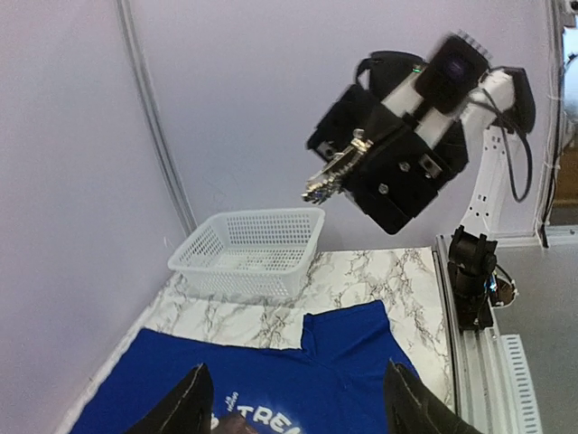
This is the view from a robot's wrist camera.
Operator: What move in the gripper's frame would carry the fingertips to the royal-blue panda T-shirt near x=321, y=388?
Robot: 4.2 cm right; 33.6 cm down; 22.7 cm forward.
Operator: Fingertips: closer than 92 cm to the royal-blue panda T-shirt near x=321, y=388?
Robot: Yes.
